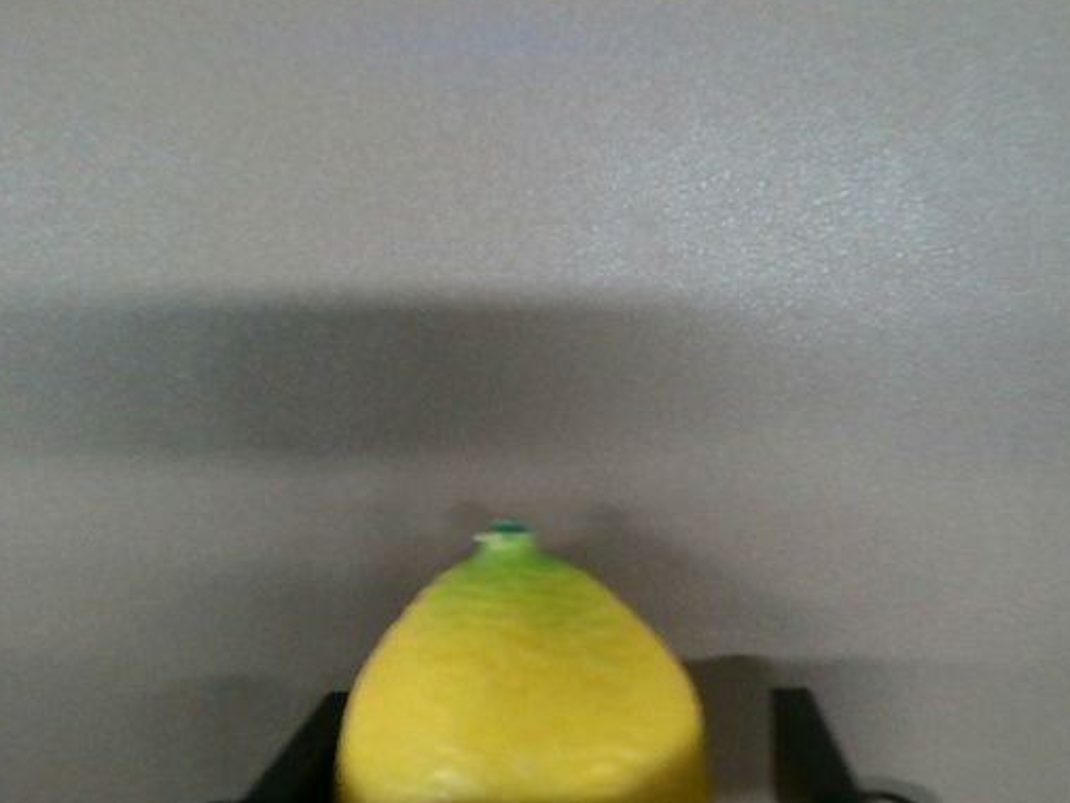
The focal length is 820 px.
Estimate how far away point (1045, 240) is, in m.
0.151
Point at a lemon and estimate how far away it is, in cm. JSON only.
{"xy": [524, 738], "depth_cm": 10.8}
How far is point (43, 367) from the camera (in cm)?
15.1
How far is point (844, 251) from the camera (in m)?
0.151
